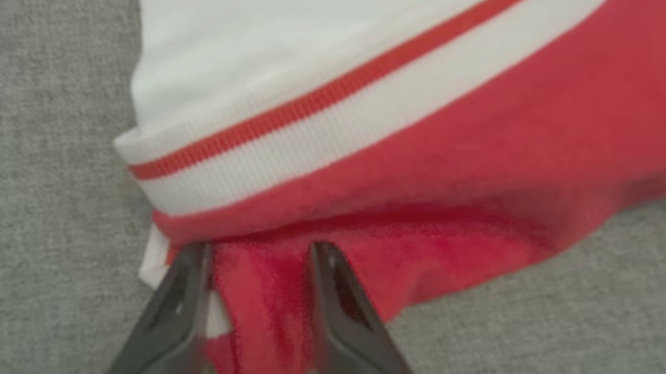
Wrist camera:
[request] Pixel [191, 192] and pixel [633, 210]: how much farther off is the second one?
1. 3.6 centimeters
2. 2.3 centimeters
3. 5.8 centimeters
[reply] 1
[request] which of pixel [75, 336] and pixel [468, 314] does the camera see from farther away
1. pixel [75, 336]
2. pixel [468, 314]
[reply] 2
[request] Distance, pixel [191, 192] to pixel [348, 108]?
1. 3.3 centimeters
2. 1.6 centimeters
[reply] 1
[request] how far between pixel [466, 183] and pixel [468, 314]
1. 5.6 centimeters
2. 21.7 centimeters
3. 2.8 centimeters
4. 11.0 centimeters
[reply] 3
